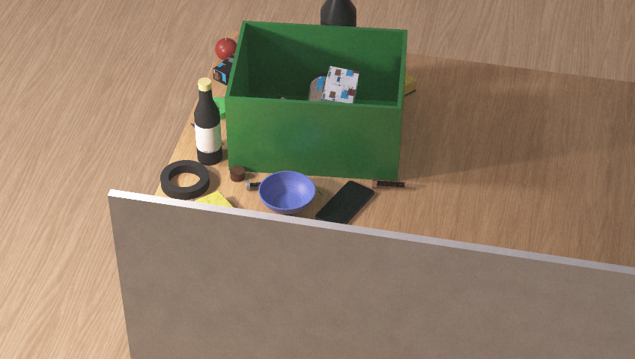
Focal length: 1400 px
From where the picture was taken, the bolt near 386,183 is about 3.26 m away.
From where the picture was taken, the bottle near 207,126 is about 3.25 m away.
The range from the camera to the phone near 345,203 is 3.23 m.
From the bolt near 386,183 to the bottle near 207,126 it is 0.44 m.
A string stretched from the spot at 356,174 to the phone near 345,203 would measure 0.10 m.
